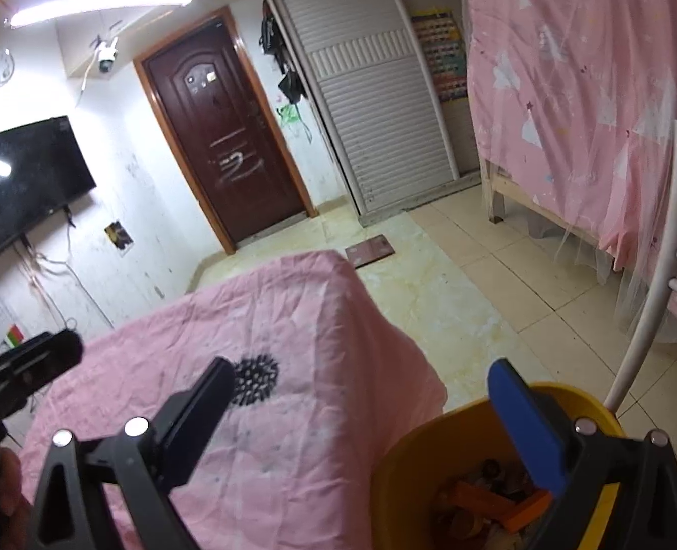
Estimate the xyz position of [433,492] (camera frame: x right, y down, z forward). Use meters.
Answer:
(0.110, 0.263, 0.292)

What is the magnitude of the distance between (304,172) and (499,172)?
161.9 cm

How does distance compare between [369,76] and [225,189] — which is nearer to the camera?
[369,76]

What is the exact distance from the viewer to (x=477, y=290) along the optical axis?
1246 millimetres

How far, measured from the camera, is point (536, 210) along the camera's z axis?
3.749 ft

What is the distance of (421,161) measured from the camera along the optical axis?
6.385 ft

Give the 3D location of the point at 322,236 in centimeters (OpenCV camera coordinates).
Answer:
(-12.1, -28.1, 226.8)

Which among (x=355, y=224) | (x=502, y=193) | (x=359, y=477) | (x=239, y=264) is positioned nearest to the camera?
(x=359, y=477)

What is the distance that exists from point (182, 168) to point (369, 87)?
1645 millimetres

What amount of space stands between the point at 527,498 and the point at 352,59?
6.782ft

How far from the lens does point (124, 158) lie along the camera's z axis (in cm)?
189.3

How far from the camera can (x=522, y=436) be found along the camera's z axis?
0.07 meters

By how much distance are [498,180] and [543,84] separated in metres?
0.62

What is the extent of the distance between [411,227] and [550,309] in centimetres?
107.1

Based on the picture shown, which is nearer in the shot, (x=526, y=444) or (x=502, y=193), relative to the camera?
(x=526, y=444)

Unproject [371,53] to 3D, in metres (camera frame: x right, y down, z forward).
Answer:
(0.179, -1.365, 1.542)

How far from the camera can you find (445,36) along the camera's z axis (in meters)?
1.53

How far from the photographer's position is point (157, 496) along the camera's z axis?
0.147 ft

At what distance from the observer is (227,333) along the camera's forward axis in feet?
0.92

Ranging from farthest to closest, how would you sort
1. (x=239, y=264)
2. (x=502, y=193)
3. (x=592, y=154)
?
1. (x=239, y=264)
2. (x=502, y=193)
3. (x=592, y=154)

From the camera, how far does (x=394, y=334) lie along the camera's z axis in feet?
1.04

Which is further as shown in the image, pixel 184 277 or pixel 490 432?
pixel 184 277

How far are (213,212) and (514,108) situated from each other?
7.842 feet
